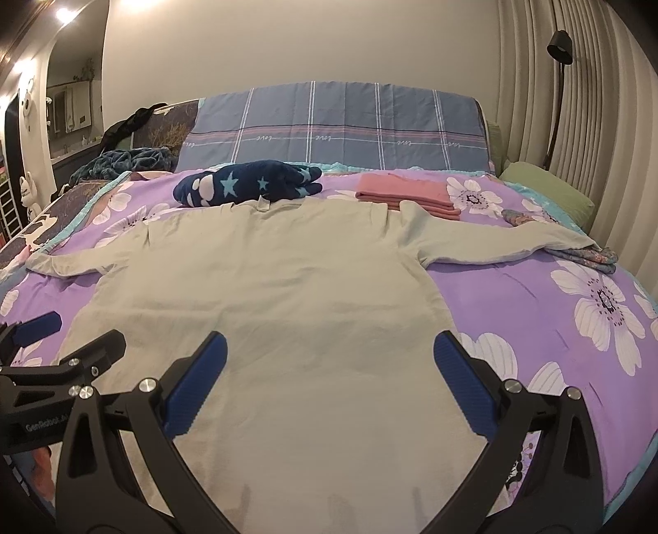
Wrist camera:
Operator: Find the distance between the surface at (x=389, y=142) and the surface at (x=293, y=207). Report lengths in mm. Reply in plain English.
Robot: 784 millimetres or so.
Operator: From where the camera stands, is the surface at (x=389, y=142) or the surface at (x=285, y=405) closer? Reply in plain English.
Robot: The surface at (x=285, y=405) is closest.
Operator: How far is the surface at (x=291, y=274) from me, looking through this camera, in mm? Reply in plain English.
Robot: Its depth is about 297 millimetres.
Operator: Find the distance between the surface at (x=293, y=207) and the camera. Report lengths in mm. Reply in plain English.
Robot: Approximately 448 millimetres.
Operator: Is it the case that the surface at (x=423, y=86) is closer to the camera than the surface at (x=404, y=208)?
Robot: No.
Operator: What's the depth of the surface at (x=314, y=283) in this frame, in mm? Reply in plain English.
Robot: About 281 millimetres.
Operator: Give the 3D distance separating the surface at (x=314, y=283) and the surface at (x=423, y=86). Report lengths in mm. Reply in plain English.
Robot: Around 1398 millimetres, point to point.
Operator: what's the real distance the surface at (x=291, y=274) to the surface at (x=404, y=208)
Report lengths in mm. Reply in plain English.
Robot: The distance is about 219 millimetres.
